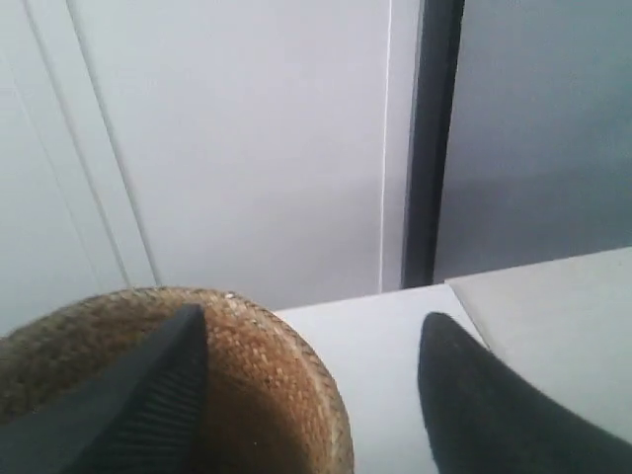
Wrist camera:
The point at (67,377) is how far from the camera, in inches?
15.3 in
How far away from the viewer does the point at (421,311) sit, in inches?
26.4 in
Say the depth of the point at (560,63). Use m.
0.769 m
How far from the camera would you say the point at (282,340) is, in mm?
358 mm
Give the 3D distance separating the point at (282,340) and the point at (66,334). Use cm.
17.3 cm
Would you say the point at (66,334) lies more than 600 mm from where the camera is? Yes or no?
no
